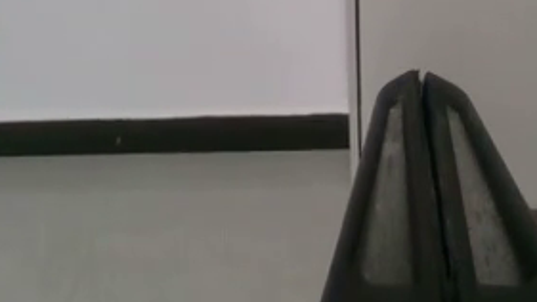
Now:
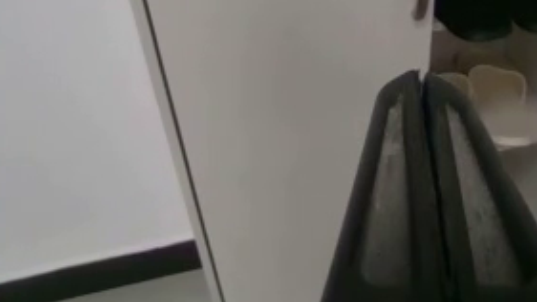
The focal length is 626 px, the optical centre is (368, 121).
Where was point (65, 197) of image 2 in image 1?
[220, 37]
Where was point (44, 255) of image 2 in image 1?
[190, 98]
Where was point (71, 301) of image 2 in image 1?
[205, 155]
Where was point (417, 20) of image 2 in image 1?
out of view
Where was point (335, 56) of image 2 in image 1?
out of view
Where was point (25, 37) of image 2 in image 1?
out of view
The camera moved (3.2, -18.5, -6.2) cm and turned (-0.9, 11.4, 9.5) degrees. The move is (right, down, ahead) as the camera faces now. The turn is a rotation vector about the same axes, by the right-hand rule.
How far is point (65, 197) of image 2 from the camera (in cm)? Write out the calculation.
In image 1: (220, 37)
Lens distortion: small
Corrected for the turn = (220, 37) rotated by (0.9, -11.4, -9.5) degrees = (66, 59)
Disparity in y = 59 - 197 = -138 px
Pixels from centre = 59 - 121 = -62 px
Depth = (focal length · move down - pixels from centre · move ahead) / disparity = (626 · (-18.5) - (-62) · (-6.2)) / (-138) = (-11581 - 384.4) / (-138) = -11965.4 / (-138) = 86.7 cm
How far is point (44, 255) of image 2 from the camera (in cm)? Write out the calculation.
In image 1: (190, 98)
Lens distortion: small
Corrected for the turn = (190, 98) rotated by (0.9, -11.4, -9.5) degrees = (43, 129)
Disparity in y = 129 - 255 = -126 px
Pixels from centre = 129 - 121 = 8 px
Depth = (focal length · move down - pixels from centre · move ahead) / disparity = (626 · (-18.5) - 8 · (-6.2)) / (-126) = (-11581 - (-49.6)) / (-126) = -11531.4 / (-126) = 91.5 cm
